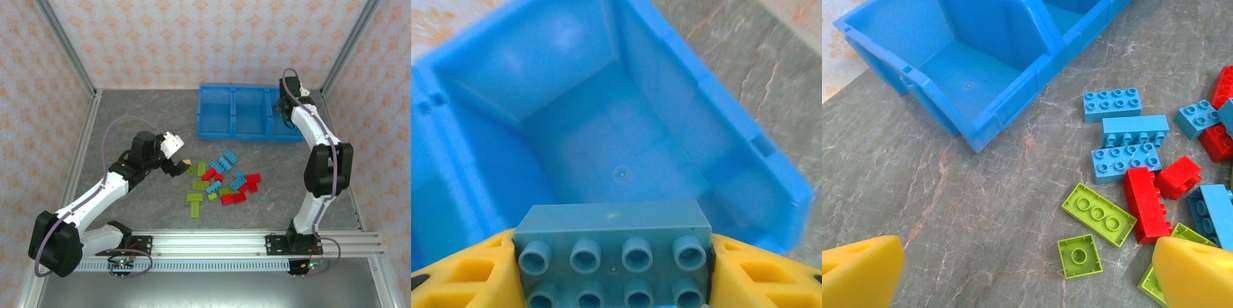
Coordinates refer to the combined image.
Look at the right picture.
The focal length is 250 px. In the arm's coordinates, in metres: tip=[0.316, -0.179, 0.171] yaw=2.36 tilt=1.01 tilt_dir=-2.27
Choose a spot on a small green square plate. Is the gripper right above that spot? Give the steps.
Small green square plate: at (1078, 255)
Going straight down, the gripper lands at: (1055, 284)
Error right in the picture ≈ 0.023 m
Error up in the picture ≈ 0.022 m
Picture right, in the arm's axes = (cos(yaw), sin(yaw)) = (cos(2.36), sin(2.36)) = (-0.710, 0.704)
Picture up, in the arm's axes = (-sin(yaw), cos(yaw)) = (-0.704, -0.710)
Move = error right * picture right + error up * picture up = 0.023 * (-0.710, 0.704) + 0.022 * (-0.704, -0.710) = (-0.032, 0.001) m
New position = tip + move = (0.316, -0.179) + (-0.032, 0.001) = (0.284, -0.178) m
Distance to move = sqrt((-0.032)^2 + 0.001^2) = 0.032 m
Lined up (within 0.02 m)? 0.032 >= 0.02, so no
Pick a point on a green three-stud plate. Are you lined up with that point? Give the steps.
Green three-stud plate: at (1098, 214)
Going straight down, the gripper lands at: (1055, 284)
Error right in the picture ≈ 0.047 m
Error up in the picture ≈ 0.061 m
Picture right, in the arm's axes = (cos(yaw), sin(yaw)) = (cos(2.36), sin(2.36)) = (-0.710, 0.704)
Picture up, in the arm's axes = (-sin(yaw), cos(yaw)) = (-0.704, -0.710)
Move = error right * picture right + error up * picture up = 0.047 * (-0.710, 0.704) + 0.061 * (-0.704, -0.710) = (-0.076, -0.010) m
New position = tip + move = (0.316, -0.179) + (-0.076, -0.010) = (0.240, -0.189) m
Distance to move = sqrt((-0.076)^2 + (-0.010)^2) = 0.077 m
Lined up (within 0.02 m)? 0.077 >= 0.02, so no
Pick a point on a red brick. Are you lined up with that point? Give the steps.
Red brick: at (1145, 203)
Going straight down, the gripper lands at: (1055, 284)
Error right in the picture ≈ 0.085 m
Error up in the picture ≈ 0.059 m
Picture right, in the arm's axes = (cos(yaw), sin(yaw)) = (cos(2.36), sin(2.36)) = (-0.710, 0.704)
Picture up, in the arm's axes = (-sin(yaw), cos(yaw)) = (-0.704, -0.710)
Move = error right * picture right + error up * picture up = 0.085 * (-0.710, 0.704) + 0.059 * (-0.704, -0.710) = (-0.102, 0.018) m
New position = tip + move = (0.316, -0.179) + (-0.102, 0.018) = (0.214, -0.161) m
Distance to move = sqrt((-0.102)^2 + 0.018^2) = 0.104 m
Lined up (within 0.02 m)? 0.104 >= 0.02, so no
